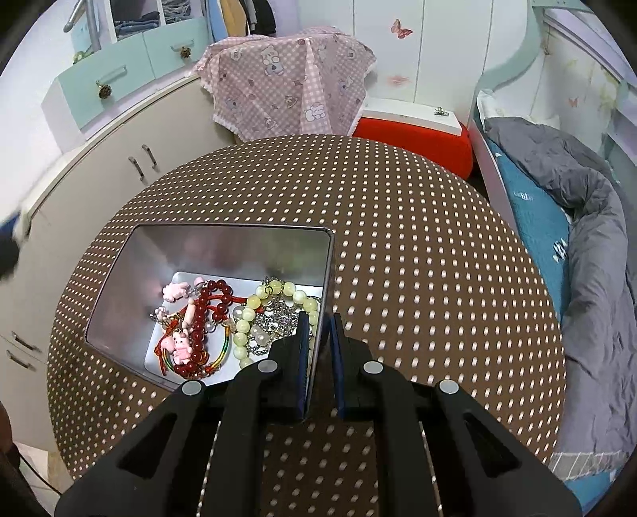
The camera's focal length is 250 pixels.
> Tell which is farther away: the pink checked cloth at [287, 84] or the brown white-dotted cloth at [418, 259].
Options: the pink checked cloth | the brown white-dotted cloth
the pink checked cloth
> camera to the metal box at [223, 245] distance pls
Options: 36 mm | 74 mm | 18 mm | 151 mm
151 mm
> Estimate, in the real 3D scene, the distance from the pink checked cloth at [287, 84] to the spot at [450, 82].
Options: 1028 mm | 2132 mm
1028 mm
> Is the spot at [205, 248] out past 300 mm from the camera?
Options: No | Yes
No
